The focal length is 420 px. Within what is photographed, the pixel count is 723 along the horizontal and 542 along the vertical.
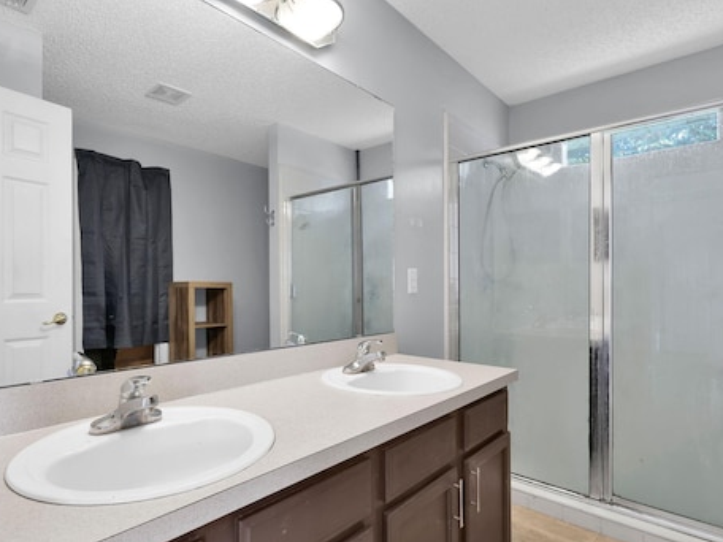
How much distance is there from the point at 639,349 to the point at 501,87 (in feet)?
5.79

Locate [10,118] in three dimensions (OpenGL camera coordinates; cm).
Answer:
(-75, 33, -86)

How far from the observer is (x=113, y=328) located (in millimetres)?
1006

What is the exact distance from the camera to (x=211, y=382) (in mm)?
1180

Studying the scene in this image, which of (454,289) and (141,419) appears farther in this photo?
(454,289)

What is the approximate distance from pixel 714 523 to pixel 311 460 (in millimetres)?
1991

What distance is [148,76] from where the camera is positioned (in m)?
1.11

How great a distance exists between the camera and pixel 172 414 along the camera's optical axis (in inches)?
36.9

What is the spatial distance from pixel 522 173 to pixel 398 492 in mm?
1824

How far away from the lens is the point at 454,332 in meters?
2.36

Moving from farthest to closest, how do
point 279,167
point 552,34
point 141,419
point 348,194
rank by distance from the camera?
1. point 552,34
2. point 348,194
3. point 279,167
4. point 141,419

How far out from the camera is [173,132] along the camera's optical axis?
3.80 feet

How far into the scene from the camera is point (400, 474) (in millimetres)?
1009

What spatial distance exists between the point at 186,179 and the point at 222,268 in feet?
0.90

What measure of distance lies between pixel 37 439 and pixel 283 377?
2.33 ft

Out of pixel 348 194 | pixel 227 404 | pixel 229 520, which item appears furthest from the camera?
pixel 348 194

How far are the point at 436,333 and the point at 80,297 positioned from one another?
1.66 meters

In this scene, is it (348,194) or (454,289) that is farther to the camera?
(454,289)

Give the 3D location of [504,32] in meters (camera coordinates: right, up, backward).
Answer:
(0.70, 1.18, -2.20)

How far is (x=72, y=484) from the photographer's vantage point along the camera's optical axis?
734 millimetres

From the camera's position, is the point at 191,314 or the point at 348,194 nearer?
the point at 191,314

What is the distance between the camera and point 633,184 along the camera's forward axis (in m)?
2.02

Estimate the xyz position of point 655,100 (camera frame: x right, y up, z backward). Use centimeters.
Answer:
(167, 97, -259)
